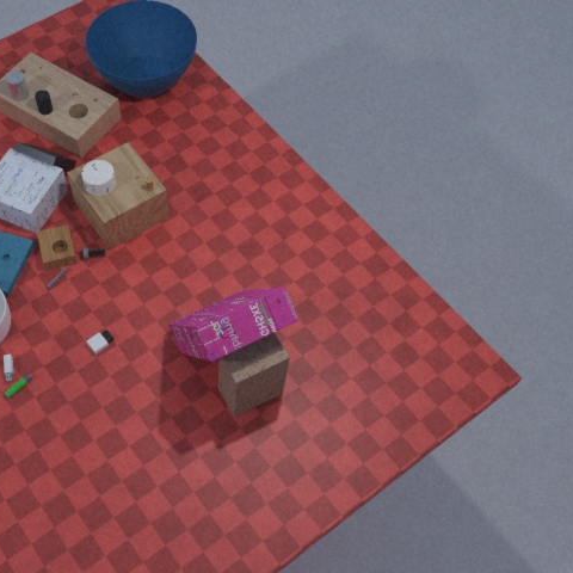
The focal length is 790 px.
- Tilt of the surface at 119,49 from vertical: 35°
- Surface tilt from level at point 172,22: 69°
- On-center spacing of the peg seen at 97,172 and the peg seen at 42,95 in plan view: 212mm
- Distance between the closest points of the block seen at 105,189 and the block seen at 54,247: 37mm
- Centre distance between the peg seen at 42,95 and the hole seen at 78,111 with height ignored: 57mm
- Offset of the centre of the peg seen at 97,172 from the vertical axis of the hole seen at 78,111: 186mm
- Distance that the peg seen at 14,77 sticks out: 43mm
